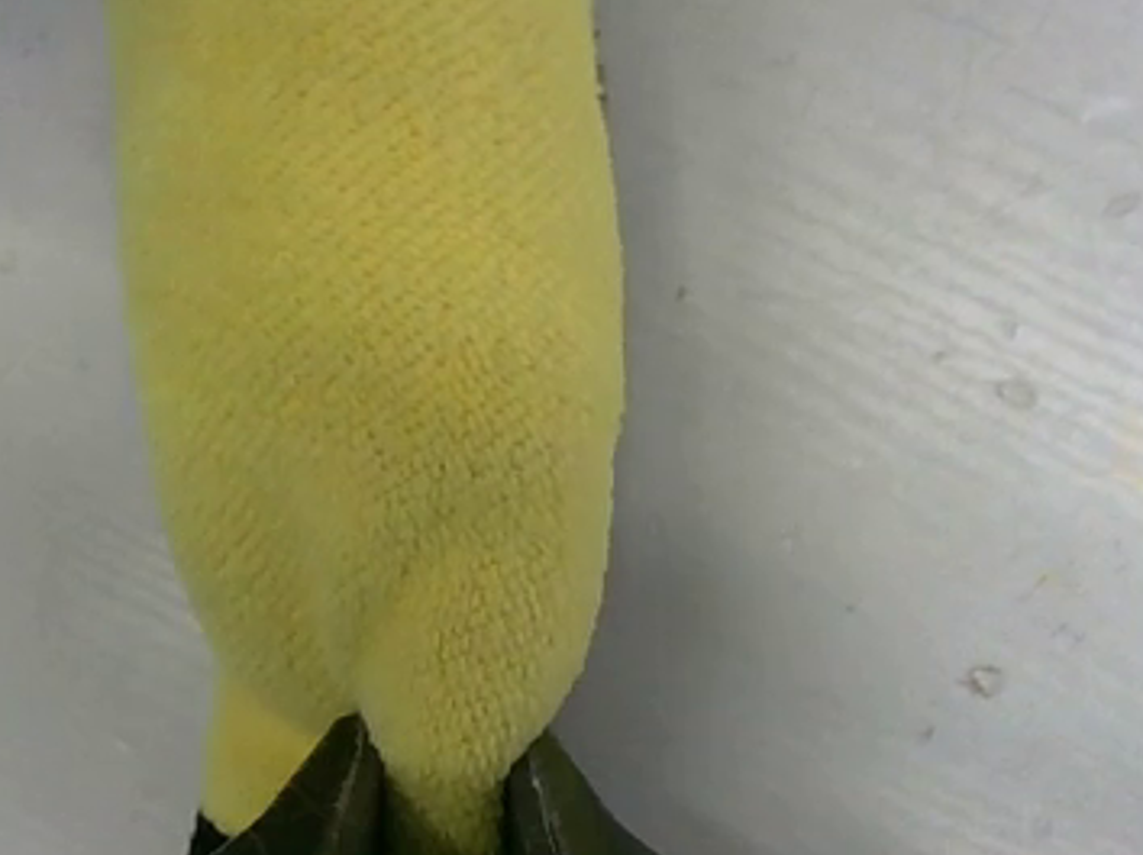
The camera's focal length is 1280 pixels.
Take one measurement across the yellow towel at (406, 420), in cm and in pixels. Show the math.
Physical size ≈ 5.0 cm
Edges: (149, 438), (619, 406)
Size in the image = √((619 - 149)² + (438 - 406)²) = 471 px
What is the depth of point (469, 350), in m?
0.120
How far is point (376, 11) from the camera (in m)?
0.121
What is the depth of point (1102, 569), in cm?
15.5
